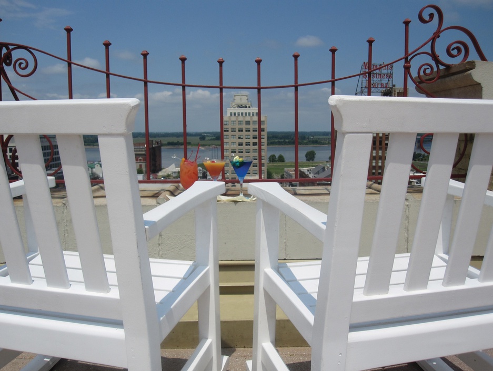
Tell me how long the chair leg at pixel <261, 294> is, end to end. Answer in feet. Number only. 1.8
From the camera, how far is the chair seat at pixel <311, 275> (feet)? Number only. 5.8
Please tell me how long the martini glass at pixel <240, 169> is. Answer in feet. Number only. 0.6
